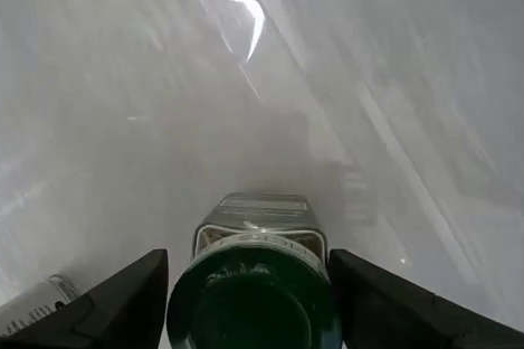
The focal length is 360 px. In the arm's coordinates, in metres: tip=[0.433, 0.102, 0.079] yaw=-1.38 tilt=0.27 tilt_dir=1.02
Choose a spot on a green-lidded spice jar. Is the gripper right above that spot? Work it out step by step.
Green-lidded spice jar: at (253, 324)
Going straight down, the gripper lands at: (252, 267)
Error right in the picture ≈ 0.003 m
Error up in the picture ≈ -0.007 m
Picture right, in the arm's axes = (cos(yaw), sin(yaw)) = (cos(-1.38), sin(-1.38)) = (0.190, -0.982)
Picture up, in the arm's axes = (-sin(yaw), cos(yaw)) = (0.982, 0.190)
Move = error right × picture right + error up × picture up = 0.003 × (0.190, -0.982) + (-0.007) × (0.982, 0.190) = (-0.006, -0.004) m
New position = tip + move = (0.433, 0.102) + (-0.006, -0.004) = (0.427, 0.098) m
Length of the move = √((-0.006)² + (-0.004)²) = 0.007 m
Lined up (within 0.02 m)? 0.007 < 0.02, so yes
